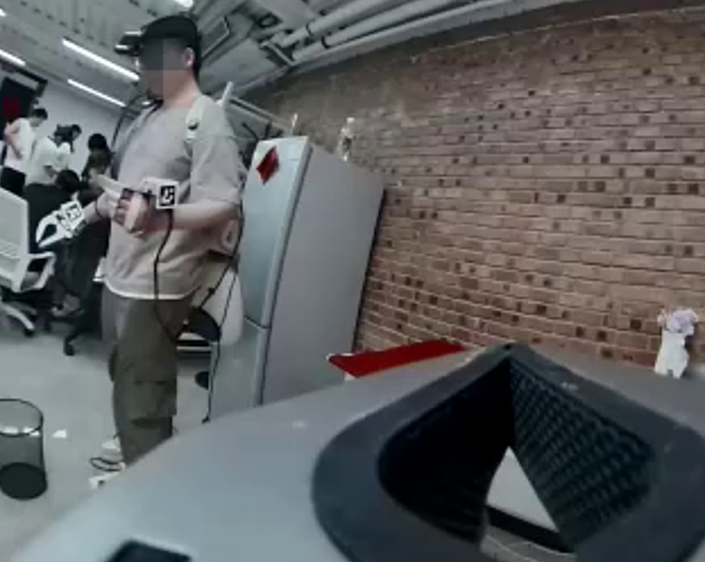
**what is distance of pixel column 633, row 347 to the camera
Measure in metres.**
That's 0.978 metres.

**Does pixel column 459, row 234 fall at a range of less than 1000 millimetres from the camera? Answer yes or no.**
No.

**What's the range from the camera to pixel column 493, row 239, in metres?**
Maybe 1.431 metres.

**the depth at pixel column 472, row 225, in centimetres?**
Looks like 151.4 centimetres.

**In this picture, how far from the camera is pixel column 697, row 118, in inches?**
Roughly 28.7 inches.

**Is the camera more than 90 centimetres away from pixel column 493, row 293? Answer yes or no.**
Yes.

